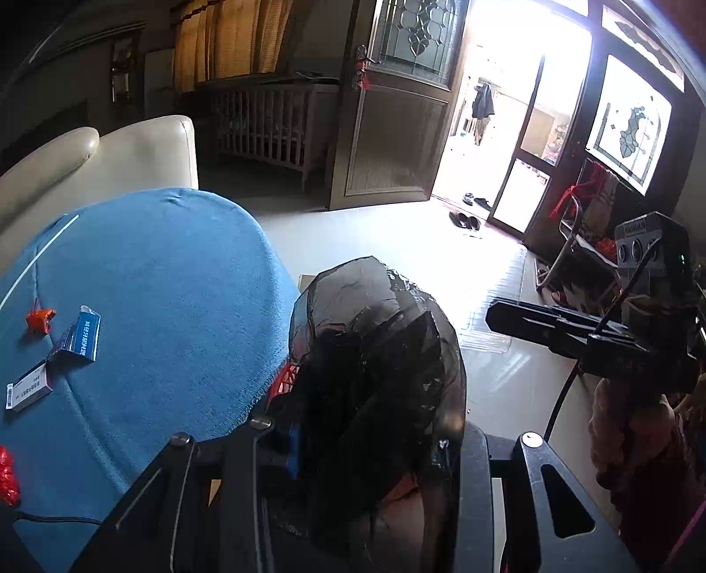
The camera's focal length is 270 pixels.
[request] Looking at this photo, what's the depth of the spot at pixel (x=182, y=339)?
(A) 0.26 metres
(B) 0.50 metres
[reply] A
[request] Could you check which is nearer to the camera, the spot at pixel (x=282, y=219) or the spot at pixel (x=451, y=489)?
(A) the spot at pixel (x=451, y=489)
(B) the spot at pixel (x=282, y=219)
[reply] A
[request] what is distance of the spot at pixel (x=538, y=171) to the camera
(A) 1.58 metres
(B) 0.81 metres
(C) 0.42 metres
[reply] A
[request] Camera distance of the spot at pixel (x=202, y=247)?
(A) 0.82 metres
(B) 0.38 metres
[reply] B
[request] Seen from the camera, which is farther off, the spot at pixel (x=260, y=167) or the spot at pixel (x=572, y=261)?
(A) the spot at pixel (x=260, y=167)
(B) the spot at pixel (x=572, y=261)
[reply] A
